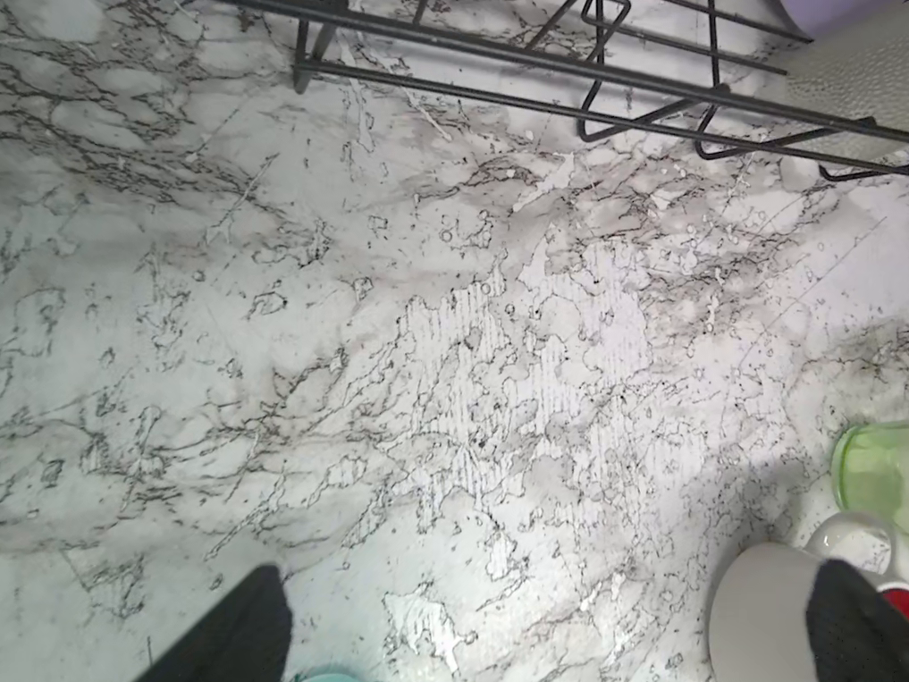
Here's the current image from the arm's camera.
If this photo were rotated 90 degrees counterclockwise, would the handle end up nearer the top or bottom?
(A) bottom
(B) top
(B) top
If the gripper moved sideways into the handle, which side of the gripper, right or left, would lead into the contact, as the camera sees it?
(A) right
(B) left
(A) right
